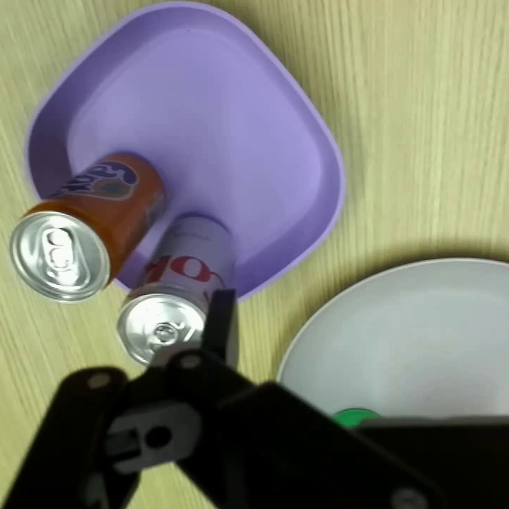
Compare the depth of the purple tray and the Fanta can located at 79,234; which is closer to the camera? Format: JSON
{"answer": "Fanta can"}

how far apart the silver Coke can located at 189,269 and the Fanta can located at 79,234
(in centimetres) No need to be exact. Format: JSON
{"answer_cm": 7}

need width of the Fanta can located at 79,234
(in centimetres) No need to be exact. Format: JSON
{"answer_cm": 6}

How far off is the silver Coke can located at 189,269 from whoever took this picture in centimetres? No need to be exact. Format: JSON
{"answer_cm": 31}

